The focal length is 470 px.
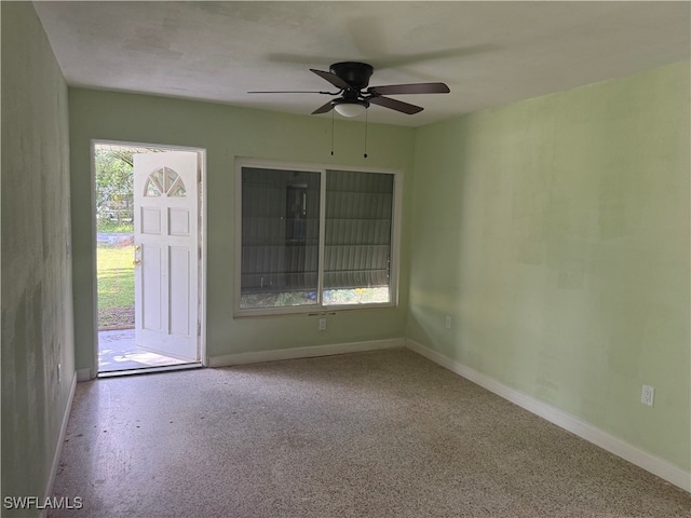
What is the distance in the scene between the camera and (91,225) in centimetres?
387

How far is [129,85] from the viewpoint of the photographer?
3.64 metres

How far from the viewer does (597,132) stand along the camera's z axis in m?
3.12

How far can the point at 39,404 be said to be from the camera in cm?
215

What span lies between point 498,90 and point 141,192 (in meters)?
3.42

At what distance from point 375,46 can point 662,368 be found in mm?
2478

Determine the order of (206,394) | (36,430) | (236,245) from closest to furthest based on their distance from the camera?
1. (36,430)
2. (206,394)
3. (236,245)

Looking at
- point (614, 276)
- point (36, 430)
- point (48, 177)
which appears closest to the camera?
point (36, 430)

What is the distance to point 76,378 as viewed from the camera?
3.89 meters

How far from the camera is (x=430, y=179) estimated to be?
15.9 feet

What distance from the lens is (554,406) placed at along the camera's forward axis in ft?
11.3

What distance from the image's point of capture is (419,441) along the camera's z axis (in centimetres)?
307

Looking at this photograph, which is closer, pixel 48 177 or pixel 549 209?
pixel 48 177

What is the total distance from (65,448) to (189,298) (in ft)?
5.96

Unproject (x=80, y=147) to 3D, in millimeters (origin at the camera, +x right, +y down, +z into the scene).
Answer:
(-2139, -902, 3791)

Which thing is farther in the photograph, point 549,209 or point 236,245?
point 236,245

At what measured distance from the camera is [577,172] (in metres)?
3.26

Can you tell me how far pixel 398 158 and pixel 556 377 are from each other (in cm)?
270

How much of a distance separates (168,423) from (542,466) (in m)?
2.44

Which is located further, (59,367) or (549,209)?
(549,209)

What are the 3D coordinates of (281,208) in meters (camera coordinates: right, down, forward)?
(-0.64, -0.50, 4.68)

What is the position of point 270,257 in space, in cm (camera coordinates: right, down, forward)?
(-75, -2, 469)

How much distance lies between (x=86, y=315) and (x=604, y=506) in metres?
3.89
